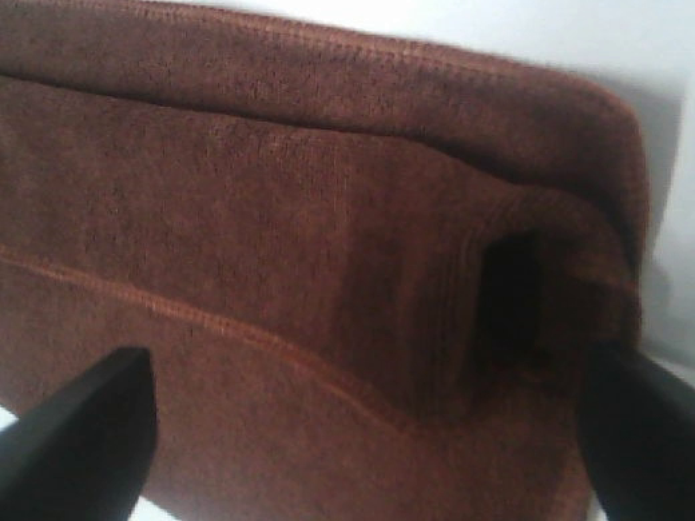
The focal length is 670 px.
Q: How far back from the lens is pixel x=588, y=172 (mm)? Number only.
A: 129
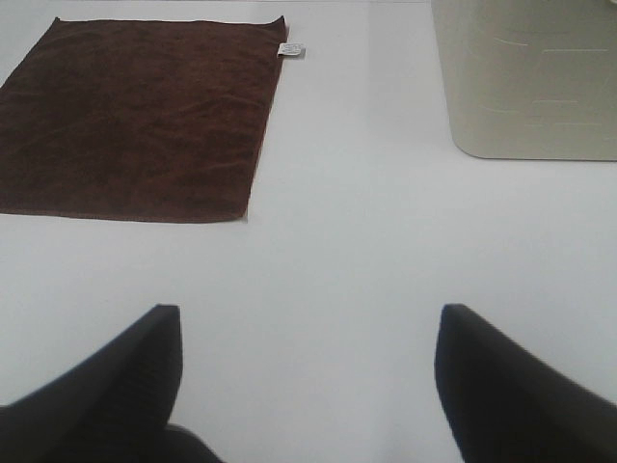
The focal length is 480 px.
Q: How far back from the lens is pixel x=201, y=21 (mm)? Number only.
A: 641
